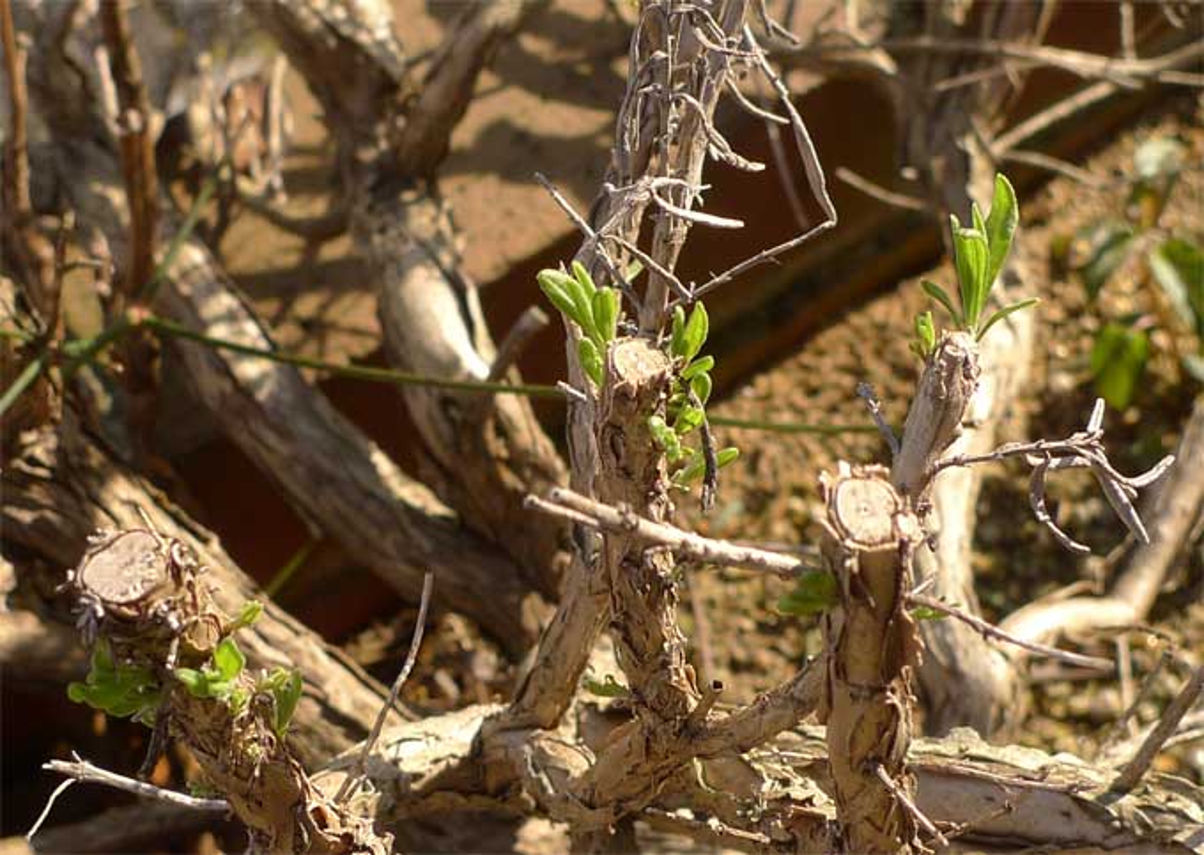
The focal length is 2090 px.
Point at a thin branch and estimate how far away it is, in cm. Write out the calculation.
Location: (666, 533)
Opposite edges: (528, 498), (811, 569)
Size in the image = sqrt((811 - 528)^2 + (569 - 498)^2) = 292 px
True size: about 3.1 cm
Depth = focal length * true size / size in the image = 2090 * 3.1 / 292 = 22.2 cm
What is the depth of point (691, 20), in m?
0.270
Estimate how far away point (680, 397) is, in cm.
25.5
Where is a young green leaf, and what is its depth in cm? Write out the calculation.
Location: (1001, 227)
Opposite edges: (988, 289), (1006, 179)
Size in the image = sqrt((1006 - 988)^2 + (289 - 179)^2) = 111 px
True size: about 1.3 cm
Depth = focal length * true size / size in the image = 2090 * 1.3 / 111 = 24.5 cm
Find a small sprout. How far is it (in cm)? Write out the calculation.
Location: (976, 266)
Opposite edges: (926, 354), (1010, 183)
Size in the image = sqrt((1010 - 926)^2 + (354 - 183)^2) = 191 px
True size: about 2.2 cm
Depth = focal length * true size / size in the image = 2090 * 2.2 / 191 = 24.1 cm
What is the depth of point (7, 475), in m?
0.372
